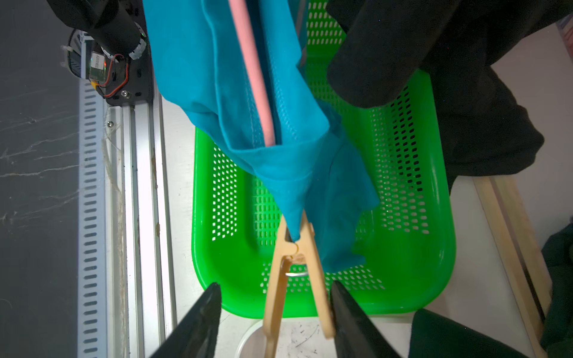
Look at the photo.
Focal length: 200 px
Q: The turquoise t-shirt @ column 217, row 77 is to the right of the end effector, true?
A: No.
Q: Distance between end-effector fingertips and the green basket @ column 403, row 248?
A: About 8.5 inches.
